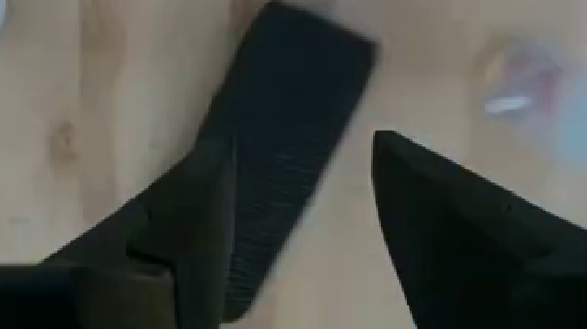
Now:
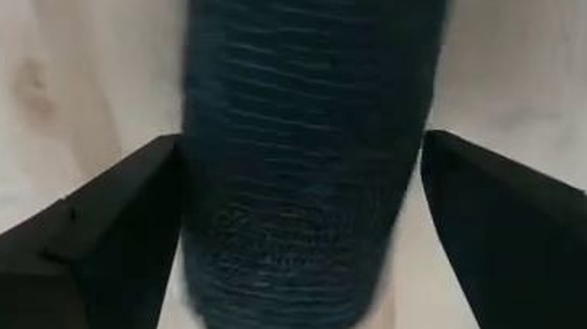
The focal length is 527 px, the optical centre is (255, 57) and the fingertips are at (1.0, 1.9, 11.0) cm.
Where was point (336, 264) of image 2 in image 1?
[257, 263]
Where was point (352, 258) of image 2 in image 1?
[263, 260]
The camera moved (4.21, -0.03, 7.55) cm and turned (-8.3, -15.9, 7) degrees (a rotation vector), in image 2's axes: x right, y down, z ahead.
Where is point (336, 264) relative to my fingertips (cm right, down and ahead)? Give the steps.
In image 1: (257, 263)
Lens distortion: small
With the camera's turn undone = (257, 263) rotated by (8.3, 15.9, -7) degrees = (425, 175)
Disparity in x = 425 - 336 = 89 px
Pixels from centre = 425 - 255 = 170 px
Depth = (focal length · move right - pixels from centre · move ahead) / disparity = (527 · 4.21 - 170 · 7.55) / 89 = (2218.67 - 1283.5) / 89 = 935.17 / 89 = 10.5 cm
Right of the camera = (x - centre x) · depth / focal length = (336 - 255) · 10.5 / 527 = 1.6 cm
Down from the camera = (y - centre y) · depth / focal length = (264 - 57) · 10.5 / 527 = 4.1 cm
Offset = (right, down, depth) - fingertips = (1.6, 4.1, 10.5) - (1.0, 1.9, 11.0) = (0.6, 2.2, -0.5) cm
Between the fingers? no
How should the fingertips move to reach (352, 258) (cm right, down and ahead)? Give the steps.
In image 1: (263, 260)
Lens distortion: small
With the camera's turn undone = (263, 260) rotated by (8.3, 15.9, -7) degrees = (431, 172)
Disparity in y = 172 - 258 = -86 px
Pixels from centre = 172 - 57 = 115 px
Depth = (focal length · move down - pixels from centre · move ahead) / disparity = (527 · (-0.03) - 115 · 7.55) / (-86) = (-15.81 - 868.25) / (-86) = -884.06 / (-86) = 10.3 cm
Right of the camera = (x - centre x) · depth / focal length = (352 - 255) · 10.3 / 527 = 1.9 cm
Down from the camera = (y - centre y) · depth / focal length = (258 - 57) · 10.3 / 527 = 3.9 cm
Offset = (right, down, depth) - fingertips = (1.9, 3.9, 10.3) - (1.0, 1.9, 11.0) = (0.9, 2.0, -0.7) cm
Between the fingers? maybe
